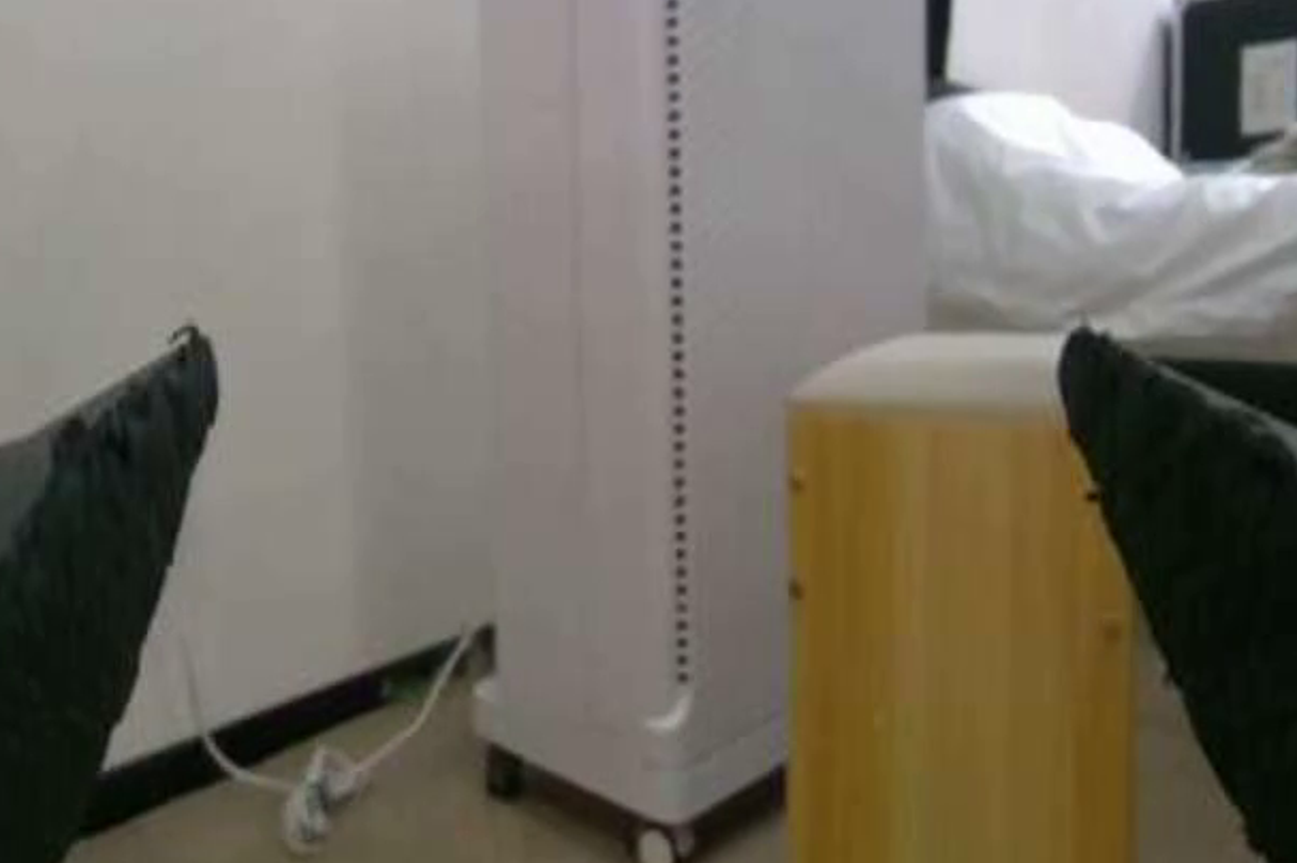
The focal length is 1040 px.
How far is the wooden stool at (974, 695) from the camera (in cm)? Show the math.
Physical size ~ 21.8 cm
Edge pixels: (793, 695), (1131, 695)
Apparent size = 1131 - 793 = 338 px
Distance = focal length * physical size / apparent size = 1040 * 21.8 / 338 = 67.1 cm
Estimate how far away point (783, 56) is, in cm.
108.0
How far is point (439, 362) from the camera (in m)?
1.511
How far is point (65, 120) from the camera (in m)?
1.108
